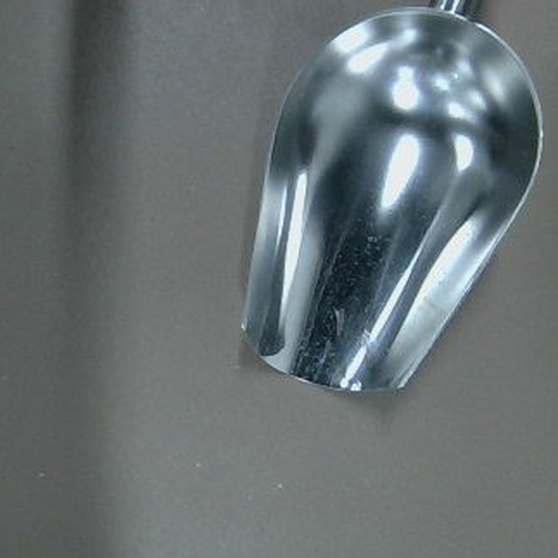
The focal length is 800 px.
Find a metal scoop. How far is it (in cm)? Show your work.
Position in the image: (410, 135)
Edge pixels: (282, 116), (526, 192)
Span in the image = sqrt((526 - 282)**2 + (192 - 116)**2) = 256 px
Real span ~ 9.9 cm
Distance = focal length * real span / span in the image = 800 * 9.9 / 256 = 30.9 cm
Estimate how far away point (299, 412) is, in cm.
33.7
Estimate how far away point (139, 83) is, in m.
0.331
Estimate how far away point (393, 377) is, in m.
0.323
